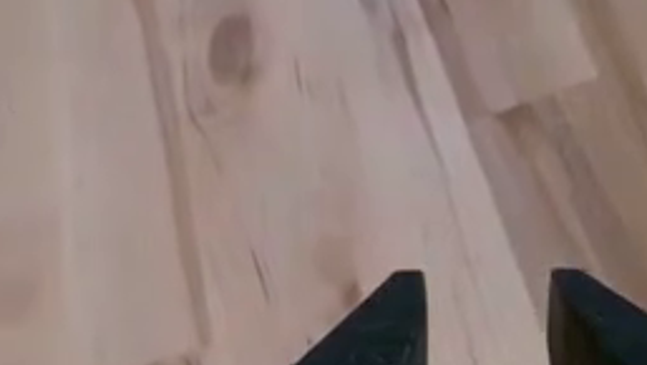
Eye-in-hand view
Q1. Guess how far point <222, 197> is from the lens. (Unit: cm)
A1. 26.0 cm

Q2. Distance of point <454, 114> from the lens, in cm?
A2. 25.0 cm

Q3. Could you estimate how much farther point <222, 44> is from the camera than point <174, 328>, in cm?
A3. 4.5 cm

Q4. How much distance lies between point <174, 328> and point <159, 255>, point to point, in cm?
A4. 2.5 cm

